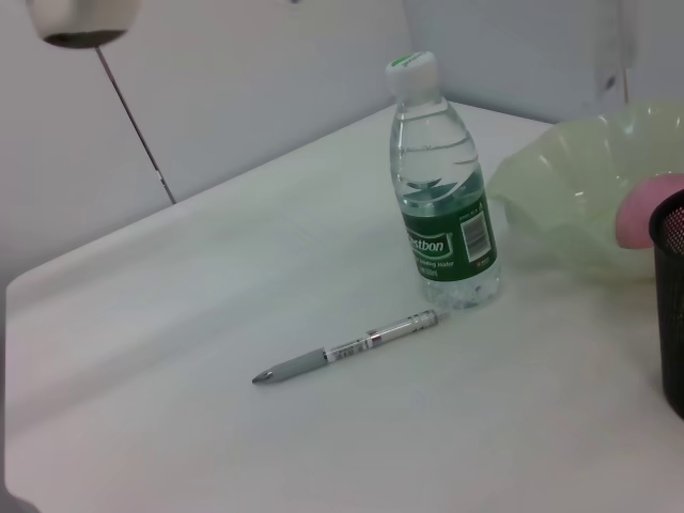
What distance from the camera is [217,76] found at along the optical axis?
81.2cm

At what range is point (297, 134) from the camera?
2.905ft

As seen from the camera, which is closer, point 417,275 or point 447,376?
point 447,376

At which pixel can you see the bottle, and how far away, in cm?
(440, 192), 41.8 cm

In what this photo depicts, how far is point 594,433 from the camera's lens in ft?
1.132

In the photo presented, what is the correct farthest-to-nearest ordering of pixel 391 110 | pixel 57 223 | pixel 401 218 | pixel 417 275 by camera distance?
pixel 391 110 > pixel 57 223 > pixel 401 218 > pixel 417 275

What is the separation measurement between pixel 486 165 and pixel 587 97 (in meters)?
0.115

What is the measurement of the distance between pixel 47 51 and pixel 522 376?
616mm

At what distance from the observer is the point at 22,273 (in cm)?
78.7

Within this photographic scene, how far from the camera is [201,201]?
0.816 m

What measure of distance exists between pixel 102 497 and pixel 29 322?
310 millimetres

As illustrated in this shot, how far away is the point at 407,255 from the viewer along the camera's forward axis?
0.558m

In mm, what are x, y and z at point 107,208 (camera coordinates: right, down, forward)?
(-298, -61, 803)

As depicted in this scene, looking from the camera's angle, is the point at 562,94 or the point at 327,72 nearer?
the point at 562,94

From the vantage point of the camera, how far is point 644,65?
564mm

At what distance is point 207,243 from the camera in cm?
70.1

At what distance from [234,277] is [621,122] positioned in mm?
367

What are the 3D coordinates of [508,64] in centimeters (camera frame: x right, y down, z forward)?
(18.0, -21.9, 73.6)
